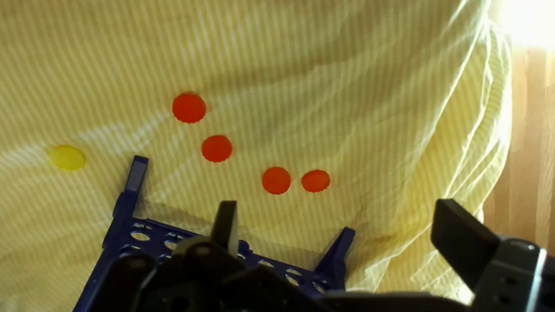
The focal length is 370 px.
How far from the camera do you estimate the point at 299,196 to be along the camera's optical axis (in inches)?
16.77

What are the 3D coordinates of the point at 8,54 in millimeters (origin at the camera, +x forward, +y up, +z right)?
(323, 90, -240)

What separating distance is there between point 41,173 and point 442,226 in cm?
39.6

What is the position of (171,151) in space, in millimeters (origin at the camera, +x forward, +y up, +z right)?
(387, 5, -113)

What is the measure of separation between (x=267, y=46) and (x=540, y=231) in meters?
1.73

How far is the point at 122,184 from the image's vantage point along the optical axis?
15.97 inches

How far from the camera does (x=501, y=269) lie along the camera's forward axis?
0.10m

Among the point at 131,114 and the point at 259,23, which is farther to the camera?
the point at 131,114

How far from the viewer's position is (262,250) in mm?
460

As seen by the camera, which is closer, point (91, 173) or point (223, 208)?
point (223, 208)

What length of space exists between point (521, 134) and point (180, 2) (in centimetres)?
143.9

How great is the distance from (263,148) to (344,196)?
0.11 m

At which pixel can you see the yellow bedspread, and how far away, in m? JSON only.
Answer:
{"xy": [337, 85], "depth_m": 0.359}

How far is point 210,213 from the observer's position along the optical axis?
429 millimetres

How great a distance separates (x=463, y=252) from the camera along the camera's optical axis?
136 millimetres

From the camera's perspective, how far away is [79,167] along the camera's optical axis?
1.268ft

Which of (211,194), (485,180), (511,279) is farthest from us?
(485,180)

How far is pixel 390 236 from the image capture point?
41.3 centimetres
